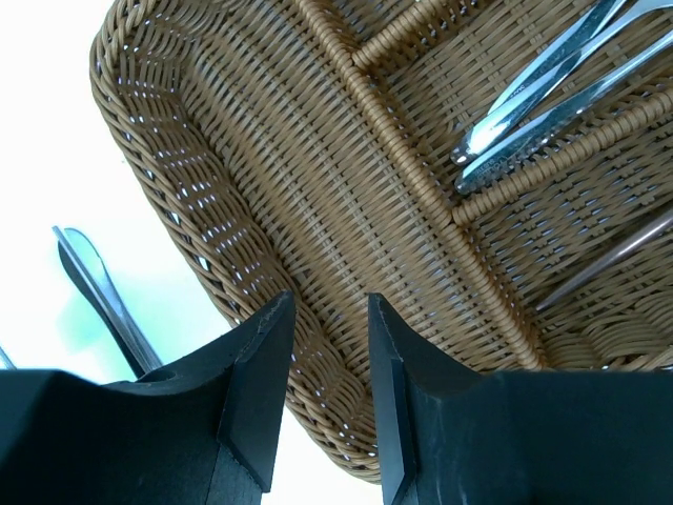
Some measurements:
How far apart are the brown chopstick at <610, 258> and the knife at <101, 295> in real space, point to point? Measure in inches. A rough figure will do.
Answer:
~14 inches
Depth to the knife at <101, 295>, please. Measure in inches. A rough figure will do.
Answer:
~13 inches
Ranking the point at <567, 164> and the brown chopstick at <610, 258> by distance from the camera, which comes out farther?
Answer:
The brown chopstick at <610, 258>
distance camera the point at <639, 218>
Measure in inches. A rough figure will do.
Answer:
~8 inches
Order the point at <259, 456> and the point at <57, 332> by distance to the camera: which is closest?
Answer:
The point at <259, 456>
